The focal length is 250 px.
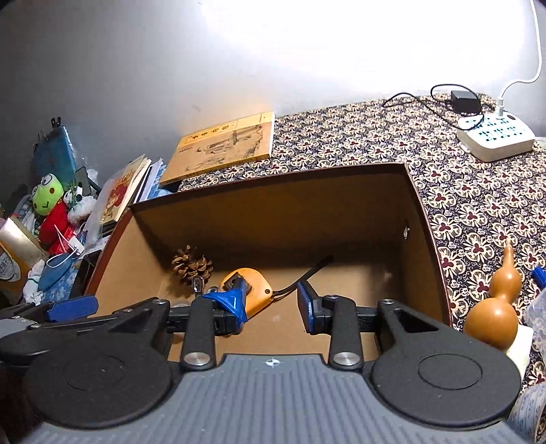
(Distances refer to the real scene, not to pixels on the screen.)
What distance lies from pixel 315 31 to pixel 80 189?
0.662m

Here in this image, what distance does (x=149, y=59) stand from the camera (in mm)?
438

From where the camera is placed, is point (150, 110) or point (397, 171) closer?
point (397, 171)

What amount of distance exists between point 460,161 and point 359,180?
23.6cm

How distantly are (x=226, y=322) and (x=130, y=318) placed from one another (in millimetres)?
36

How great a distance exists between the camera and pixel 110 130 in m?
0.564

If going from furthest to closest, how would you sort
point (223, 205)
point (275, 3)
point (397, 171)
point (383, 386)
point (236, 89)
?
point (236, 89) > point (275, 3) > point (223, 205) > point (397, 171) > point (383, 386)

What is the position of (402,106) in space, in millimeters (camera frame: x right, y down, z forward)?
(267, -241, 441)

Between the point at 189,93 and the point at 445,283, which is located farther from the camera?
the point at 189,93

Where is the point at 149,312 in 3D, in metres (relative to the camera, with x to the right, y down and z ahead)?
(-0.044, 0.031, 0.078)

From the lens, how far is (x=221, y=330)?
0.090m

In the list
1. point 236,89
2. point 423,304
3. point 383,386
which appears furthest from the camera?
point 236,89

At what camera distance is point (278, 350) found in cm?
22.5

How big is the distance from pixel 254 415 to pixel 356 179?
20.7cm

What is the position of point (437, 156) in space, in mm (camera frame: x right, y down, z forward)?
(254, -103, 327)

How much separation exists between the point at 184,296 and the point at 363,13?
1.903 feet

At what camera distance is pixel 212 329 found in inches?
2.81

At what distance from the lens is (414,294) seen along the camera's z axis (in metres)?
0.182

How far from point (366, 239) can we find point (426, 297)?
0.423 ft

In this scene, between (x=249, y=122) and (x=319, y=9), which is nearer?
(x=319, y=9)

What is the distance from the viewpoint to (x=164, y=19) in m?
0.372

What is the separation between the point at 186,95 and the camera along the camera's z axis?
51.1cm

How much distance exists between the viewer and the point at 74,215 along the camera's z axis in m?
0.494
